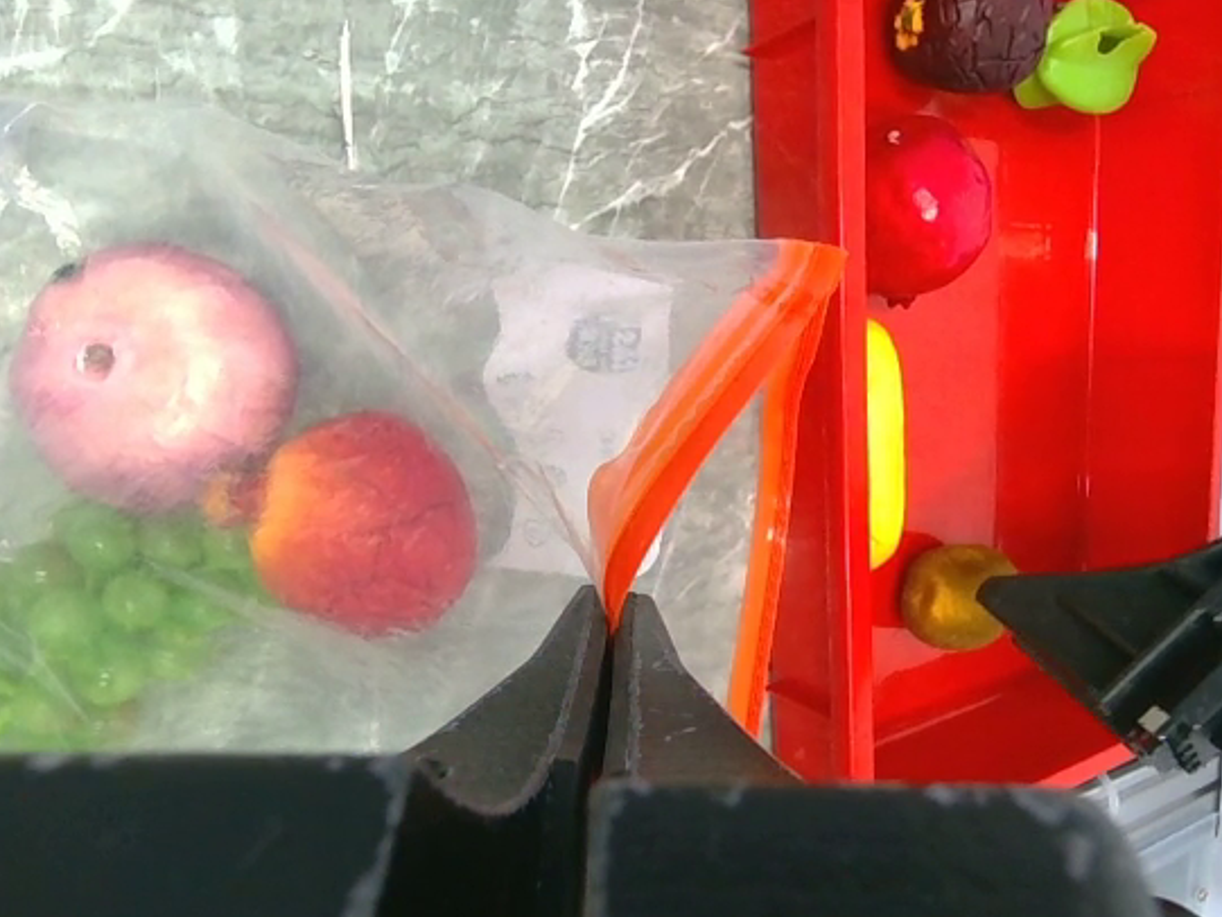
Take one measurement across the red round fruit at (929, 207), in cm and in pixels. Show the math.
Real span ≈ 7.1 cm
Opposite edges: (929, 116), (929, 290)
Span in the image = 290 − 116 = 174 px
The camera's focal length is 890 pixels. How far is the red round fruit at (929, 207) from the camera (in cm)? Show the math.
Depth = focal length × real span ÷ span in the image = 890 × 7.1 ÷ 174 = 36.3 cm
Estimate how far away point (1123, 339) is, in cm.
52.3
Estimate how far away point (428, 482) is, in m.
0.263
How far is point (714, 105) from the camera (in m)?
0.386
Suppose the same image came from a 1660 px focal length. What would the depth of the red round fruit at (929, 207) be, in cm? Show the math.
Depth = focal length × real span ÷ span in the image = 1660 × 7.1 ÷ 174 = 67.7 cm
